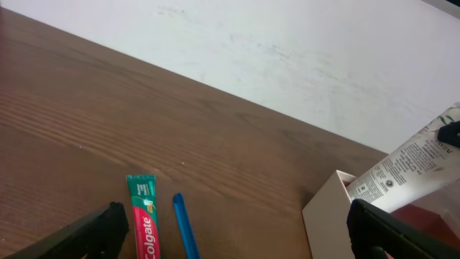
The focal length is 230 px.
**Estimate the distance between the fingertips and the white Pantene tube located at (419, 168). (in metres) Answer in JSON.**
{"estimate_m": 0.244}

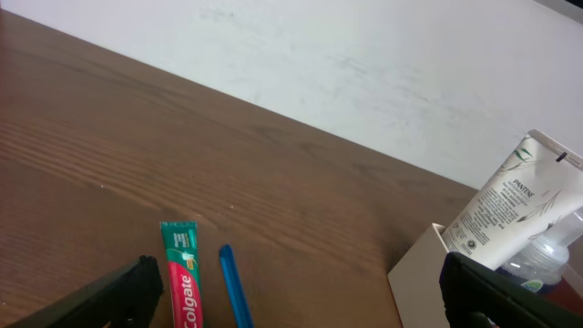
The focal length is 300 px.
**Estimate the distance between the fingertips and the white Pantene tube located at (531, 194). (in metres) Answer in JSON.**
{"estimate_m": 0.246}

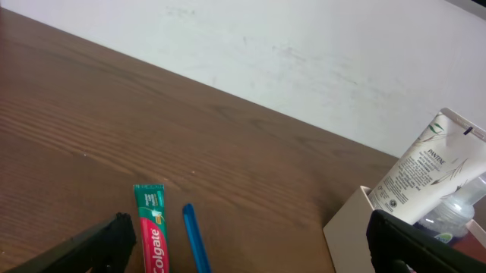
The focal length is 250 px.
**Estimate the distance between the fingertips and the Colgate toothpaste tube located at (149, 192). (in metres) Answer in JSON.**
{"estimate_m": 0.219}

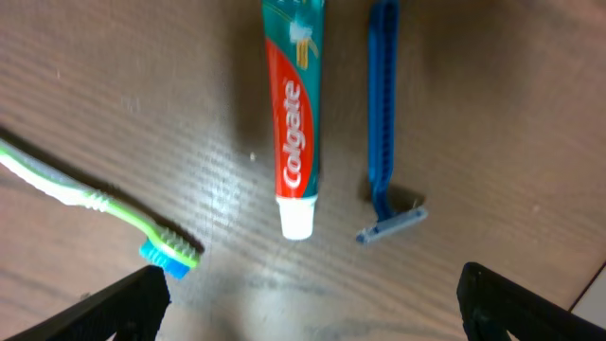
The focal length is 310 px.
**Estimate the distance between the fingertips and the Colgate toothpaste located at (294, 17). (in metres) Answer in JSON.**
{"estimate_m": 0.102}

